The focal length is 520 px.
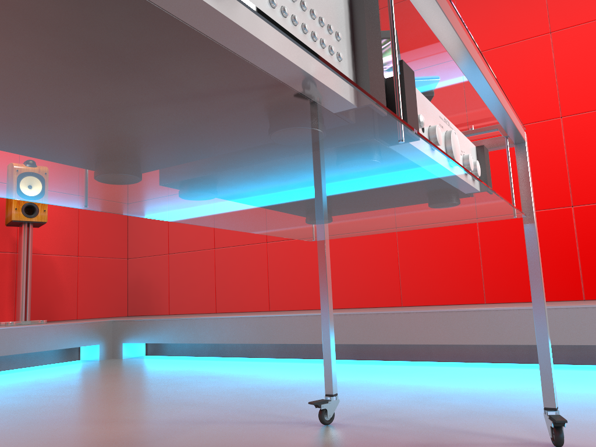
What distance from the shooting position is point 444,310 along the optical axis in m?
2.28

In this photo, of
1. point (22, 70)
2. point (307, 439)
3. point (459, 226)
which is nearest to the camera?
point (22, 70)

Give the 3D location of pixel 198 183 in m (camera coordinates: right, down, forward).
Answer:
(-0.13, -0.05, 0.65)

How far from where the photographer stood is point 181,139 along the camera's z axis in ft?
1.56

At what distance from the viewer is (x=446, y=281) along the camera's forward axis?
3.08 meters

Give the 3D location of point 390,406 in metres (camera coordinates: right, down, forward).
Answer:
(0.27, 0.54, 1.52)

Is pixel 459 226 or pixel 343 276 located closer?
pixel 459 226

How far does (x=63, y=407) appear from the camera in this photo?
175 centimetres

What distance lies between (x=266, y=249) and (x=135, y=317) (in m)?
1.12

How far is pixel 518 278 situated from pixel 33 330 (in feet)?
9.04

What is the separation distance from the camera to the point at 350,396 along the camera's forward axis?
1705 mm

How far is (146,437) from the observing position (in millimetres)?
1298

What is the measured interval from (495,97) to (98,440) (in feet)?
3.92

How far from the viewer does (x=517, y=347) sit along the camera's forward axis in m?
2.30

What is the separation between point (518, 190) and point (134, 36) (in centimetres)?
296

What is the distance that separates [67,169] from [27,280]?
3.10 m

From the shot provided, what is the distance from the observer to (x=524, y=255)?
9.43 ft

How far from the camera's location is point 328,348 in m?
1.36

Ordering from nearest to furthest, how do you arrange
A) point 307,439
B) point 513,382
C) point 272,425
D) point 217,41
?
point 217,41 → point 307,439 → point 272,425 → point 513,382

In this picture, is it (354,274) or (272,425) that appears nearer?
(272,425)

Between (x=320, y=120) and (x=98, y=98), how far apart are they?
18cm

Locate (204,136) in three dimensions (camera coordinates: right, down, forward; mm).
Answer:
(-85, -79, 470)
